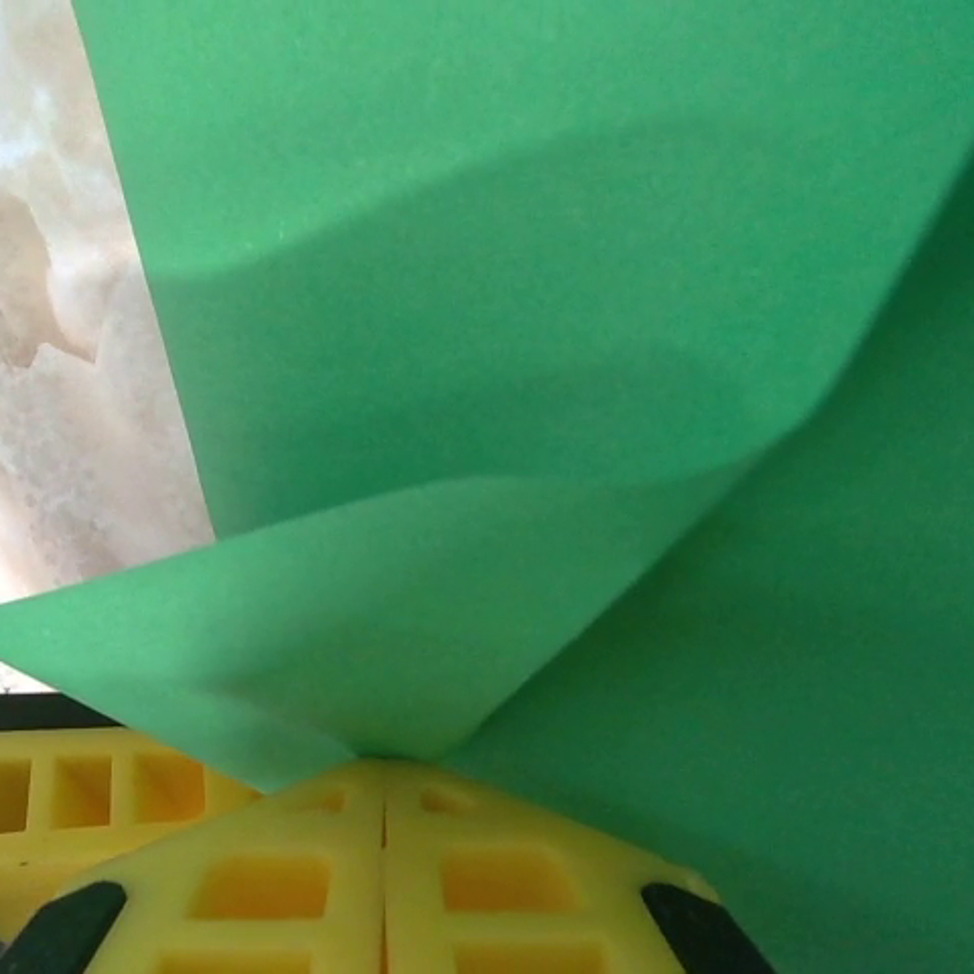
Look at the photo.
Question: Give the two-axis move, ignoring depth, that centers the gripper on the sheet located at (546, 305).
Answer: 1.2 cm to the right; 5.8 cm up.

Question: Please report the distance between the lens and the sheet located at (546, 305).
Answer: ~6.3 cm.

